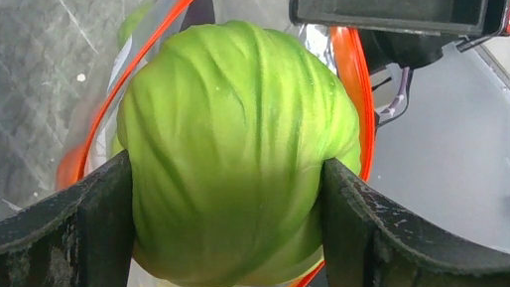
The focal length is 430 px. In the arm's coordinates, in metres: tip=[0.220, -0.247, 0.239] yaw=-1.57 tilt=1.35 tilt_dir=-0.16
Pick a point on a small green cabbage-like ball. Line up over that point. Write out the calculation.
Small green cabbage-like ball: at (237, 116)
Spot straight below the gripper: (232, 162)
Gap right in the image ~ -0.015 m
Gap up in the image ~ 0.005 m
Image right, in the arm's axes = (cos(yaw), sin(yaw)) = (cos(-1.57), sin(-1.57)) = (0.001, -1.000)
Image up, in the arm's axes = (-sin(yaw), cos(yaw)) = (1.000, 0.001)
Move = gap right * image right + gap up * image up = -0.015 * (0.001, -1.000) + 0.005 * (1.000, 0.001) = (0.005, 0.015) m
Target = tip + move = (0.220, -0.247) + (0.005, 0.015) = (0.225, -0.232) m
Distance to move = sqrt(0.005**2 + 0.015**2) = 0.016 m
Lined up before the move (within 0.02 m)? 0.016 < 0.02, so yes
